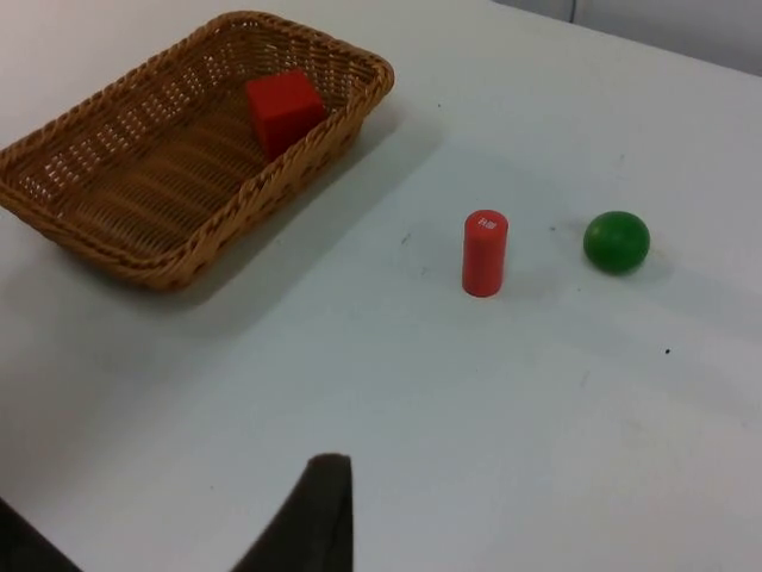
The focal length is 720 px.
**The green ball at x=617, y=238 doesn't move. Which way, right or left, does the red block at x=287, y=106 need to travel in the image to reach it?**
Right

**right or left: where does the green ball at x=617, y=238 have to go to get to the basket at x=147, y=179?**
Left

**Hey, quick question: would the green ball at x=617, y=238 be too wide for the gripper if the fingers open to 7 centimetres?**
No

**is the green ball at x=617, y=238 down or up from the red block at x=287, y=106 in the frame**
Down

